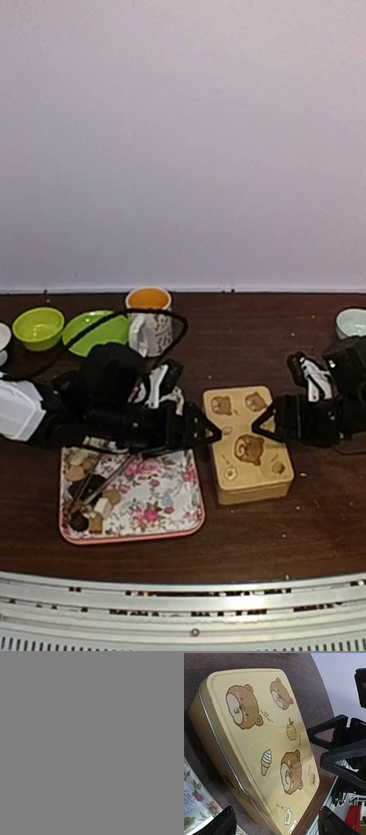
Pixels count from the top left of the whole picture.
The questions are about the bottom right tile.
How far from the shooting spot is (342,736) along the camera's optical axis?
188 mm

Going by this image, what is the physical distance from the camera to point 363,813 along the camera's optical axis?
0.94m

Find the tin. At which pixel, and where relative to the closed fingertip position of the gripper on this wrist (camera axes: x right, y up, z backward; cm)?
(261, 740), offset (-1.3, 5.9, -2.1)

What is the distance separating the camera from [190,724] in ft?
0.39

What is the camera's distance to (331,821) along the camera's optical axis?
6.8 centimetres

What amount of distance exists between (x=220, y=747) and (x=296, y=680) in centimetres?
28.6

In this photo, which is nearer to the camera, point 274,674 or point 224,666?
point 274,674

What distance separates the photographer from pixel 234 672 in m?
0.09

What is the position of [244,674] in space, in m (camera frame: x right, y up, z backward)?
(-0.028, 0.063, -0.102)

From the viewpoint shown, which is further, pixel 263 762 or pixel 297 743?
pixel 297 743

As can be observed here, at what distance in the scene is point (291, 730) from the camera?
0.15m

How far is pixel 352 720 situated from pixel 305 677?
0.24 m

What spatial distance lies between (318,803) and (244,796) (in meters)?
0.26

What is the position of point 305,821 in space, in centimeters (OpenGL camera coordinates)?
(6.8, -17.6, -24.8)

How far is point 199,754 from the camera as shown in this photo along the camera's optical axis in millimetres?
122

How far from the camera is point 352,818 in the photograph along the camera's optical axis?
50.1 cm

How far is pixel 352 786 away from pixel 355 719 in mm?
326

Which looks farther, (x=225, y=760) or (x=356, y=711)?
(x=356, y=711)
